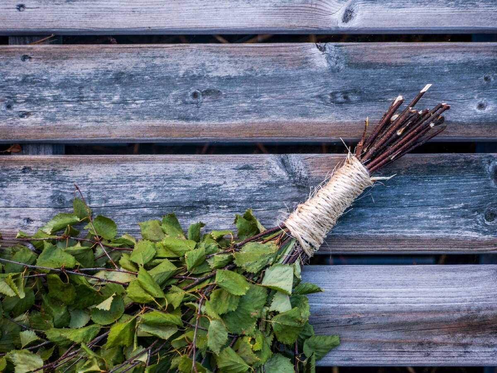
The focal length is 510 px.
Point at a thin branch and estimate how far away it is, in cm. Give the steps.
Location: (92, 226)
Opposite edges: (75, 183), (116, 268)
Apparent size = √((116 - 75)² + (268 - 183)²) = 94 px
Physical size ≈ 9.3 cm
Depth = focal length × physical size / apparent size = 510 × 9.3 / 94 = 50.5 cm
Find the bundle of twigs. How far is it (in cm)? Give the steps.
Location: (389, 143)
Opposite edges: (283, 261), (430, 84)
Apparent size = √((430 - 283)² + (261 - 84)²) = 230 px
Physical size ≈ 22.5 cm
Depth = focal length × physical size / apparent size = 510 × 22.5 / 230 = 49.9 cm
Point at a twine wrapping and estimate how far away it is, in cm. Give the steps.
Location: (327, 205)
Opposite edges: (297, 240), (362, 165)
Apparent size = √((362 - 297)² + (240 - 165)²) = 99 px
Physical size ≈ 9.5 cm
Depth = focal length × physical size / apparent size = 510 × 9.5 / 99 = 48.9 cm
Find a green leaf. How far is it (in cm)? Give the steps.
Location: (74, 333)
Opposite edges: (45, 335), (99, 330)
Apparent size = √((99 - 45)² + (335 - 330)²) = 54 px
Physical size ≈ 4.7 cm
Depth = focal length × physical size / apparent size = 510 × 4.7 / 54 = 44.4 cm
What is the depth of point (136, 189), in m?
0.527
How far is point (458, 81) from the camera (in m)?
0.529
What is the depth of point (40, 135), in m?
0.525
